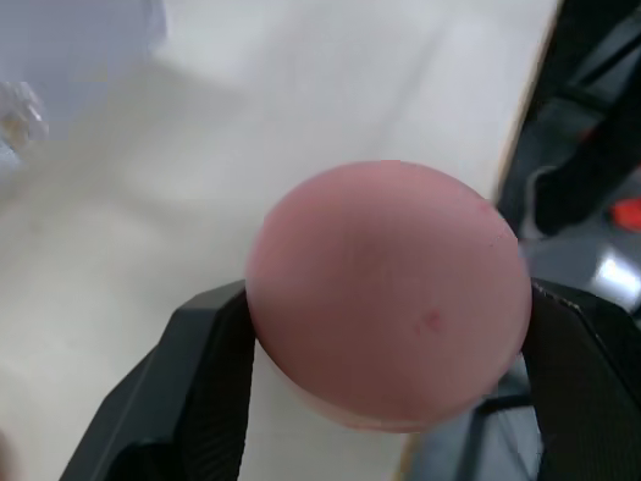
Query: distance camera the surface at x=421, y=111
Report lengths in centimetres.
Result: 27.0
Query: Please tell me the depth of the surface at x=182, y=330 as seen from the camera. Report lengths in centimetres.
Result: 7.3
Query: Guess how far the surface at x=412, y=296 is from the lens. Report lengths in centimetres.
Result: 7.9
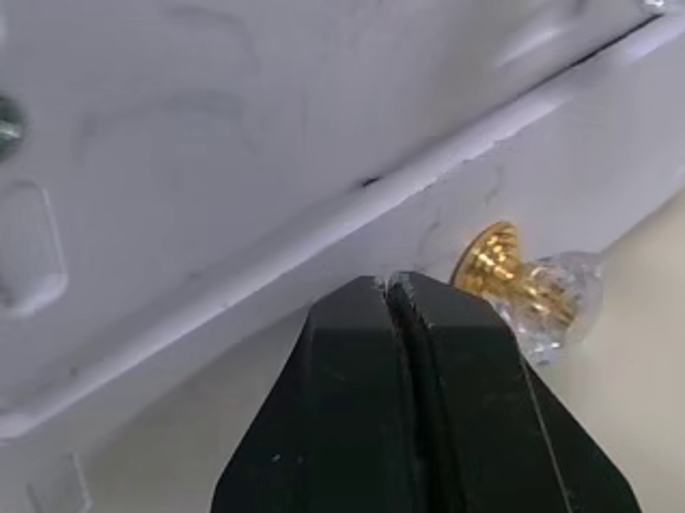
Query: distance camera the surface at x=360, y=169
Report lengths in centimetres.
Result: 9.0
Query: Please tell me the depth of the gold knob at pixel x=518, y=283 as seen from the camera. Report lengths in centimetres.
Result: 11.5
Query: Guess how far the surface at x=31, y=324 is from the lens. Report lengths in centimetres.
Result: 6.9
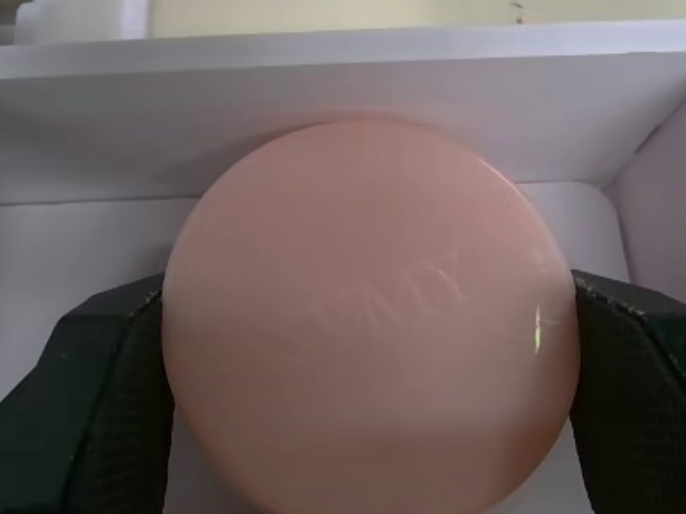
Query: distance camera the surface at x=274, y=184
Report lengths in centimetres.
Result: 9.5
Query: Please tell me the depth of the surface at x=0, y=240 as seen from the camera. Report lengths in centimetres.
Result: 10.8
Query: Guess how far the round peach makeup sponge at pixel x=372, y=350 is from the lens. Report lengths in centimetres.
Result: 8.7
